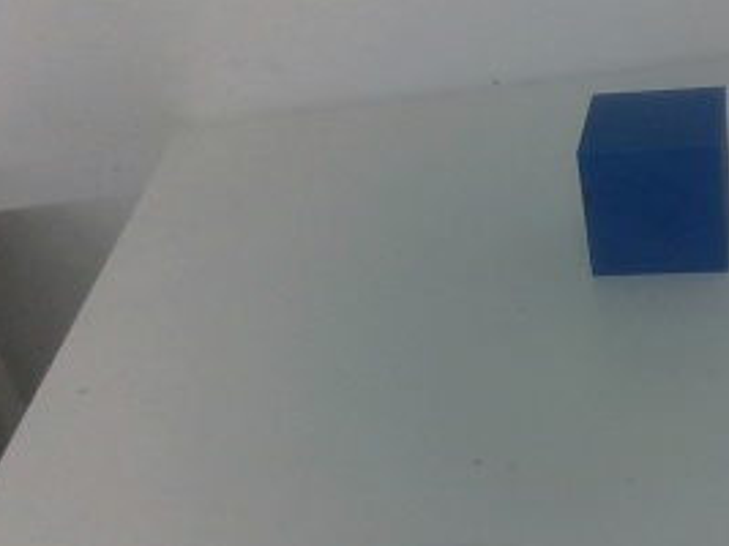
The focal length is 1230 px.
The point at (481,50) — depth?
Approximately 60.1cm.
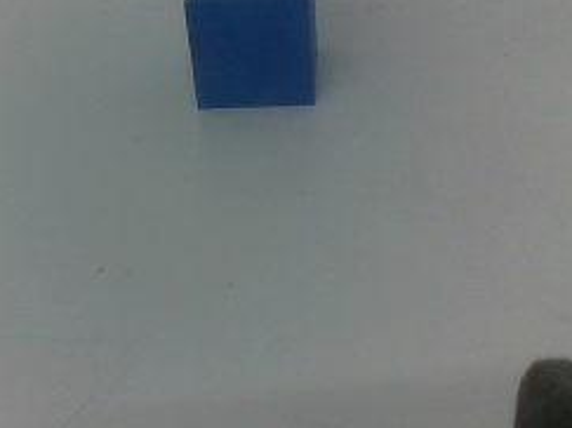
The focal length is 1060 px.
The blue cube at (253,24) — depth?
Approximately 40.7cm.
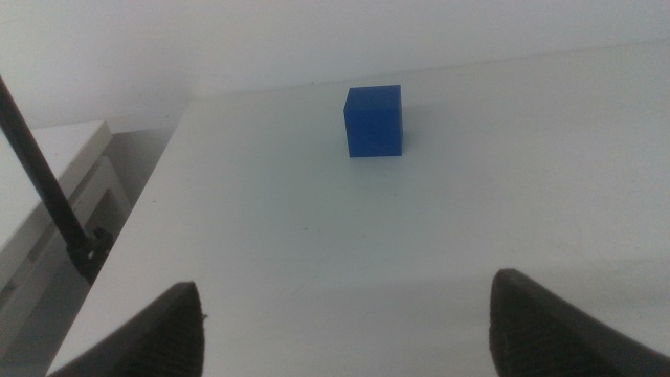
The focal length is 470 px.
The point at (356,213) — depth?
Approximately 37.3cm.
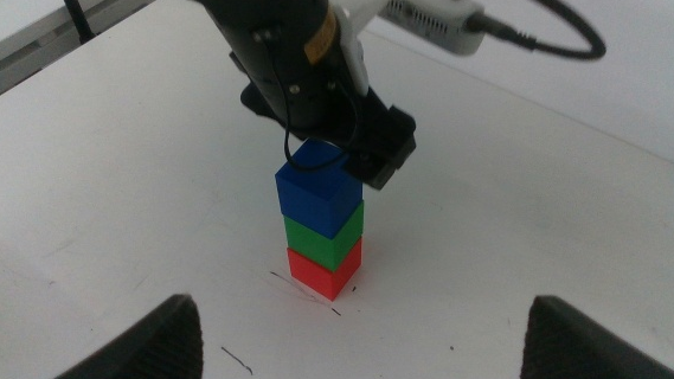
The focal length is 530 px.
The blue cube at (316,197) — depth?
Approximately 39.0cm.
